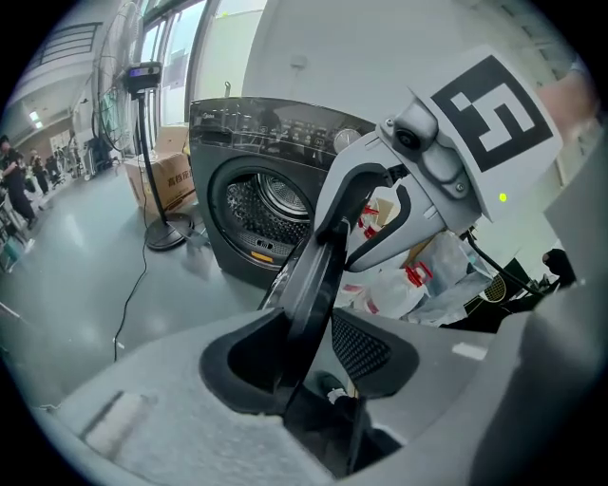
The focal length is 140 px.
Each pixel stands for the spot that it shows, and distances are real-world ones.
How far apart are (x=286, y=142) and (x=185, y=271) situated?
93.6 cm

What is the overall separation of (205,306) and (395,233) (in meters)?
0.916

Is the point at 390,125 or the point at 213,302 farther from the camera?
the point at 213,302

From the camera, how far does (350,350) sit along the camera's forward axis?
7.2 centimetres

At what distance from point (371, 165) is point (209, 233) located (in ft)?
2.340

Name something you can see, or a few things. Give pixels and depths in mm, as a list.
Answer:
- machine [257,200]: 619 mm

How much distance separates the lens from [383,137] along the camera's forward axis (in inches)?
3.68

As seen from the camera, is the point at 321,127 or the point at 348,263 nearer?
the point at 348,263

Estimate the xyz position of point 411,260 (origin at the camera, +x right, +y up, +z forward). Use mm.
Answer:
(1057, -205, 1234)

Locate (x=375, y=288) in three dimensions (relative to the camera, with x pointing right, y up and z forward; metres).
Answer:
(0.375, -0.258, 0.704)

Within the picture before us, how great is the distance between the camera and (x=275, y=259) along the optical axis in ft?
2.016

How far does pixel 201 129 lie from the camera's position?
306 mm

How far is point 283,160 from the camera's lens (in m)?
0.326

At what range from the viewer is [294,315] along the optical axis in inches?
3.94

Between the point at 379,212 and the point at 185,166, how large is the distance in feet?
5.595

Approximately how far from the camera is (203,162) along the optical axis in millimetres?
376

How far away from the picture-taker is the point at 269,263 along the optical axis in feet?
2.063
